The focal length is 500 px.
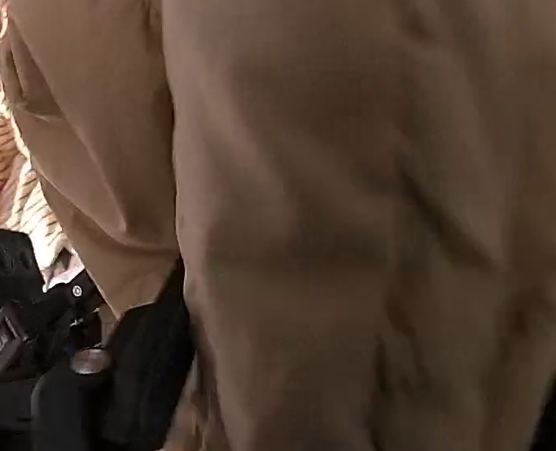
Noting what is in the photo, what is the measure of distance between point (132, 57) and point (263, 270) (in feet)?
0.211

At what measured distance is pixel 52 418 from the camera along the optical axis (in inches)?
2.89

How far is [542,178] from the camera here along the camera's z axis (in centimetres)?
7.7

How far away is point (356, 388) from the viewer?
77 mm

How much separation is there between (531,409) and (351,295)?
0.122ft

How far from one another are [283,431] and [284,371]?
1.1 centimetres

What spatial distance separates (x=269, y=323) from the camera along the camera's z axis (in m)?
0.079

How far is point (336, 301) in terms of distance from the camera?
77 mm

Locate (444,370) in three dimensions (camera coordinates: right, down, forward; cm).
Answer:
(2.5, 2.4, 7.4)

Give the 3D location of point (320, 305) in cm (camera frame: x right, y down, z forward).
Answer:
(0.6, 1.3, 7.7)

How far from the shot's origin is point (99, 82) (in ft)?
0.363

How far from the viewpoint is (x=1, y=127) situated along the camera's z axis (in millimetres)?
934

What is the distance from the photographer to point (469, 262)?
0.075m

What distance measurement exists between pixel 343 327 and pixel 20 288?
0.869 ft

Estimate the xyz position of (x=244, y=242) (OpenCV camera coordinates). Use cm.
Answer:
(-0.5, 0.3, 7.9)

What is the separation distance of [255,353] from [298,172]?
0.030 metres

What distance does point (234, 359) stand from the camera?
8.2cm

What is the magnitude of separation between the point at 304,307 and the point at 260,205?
1.7cm
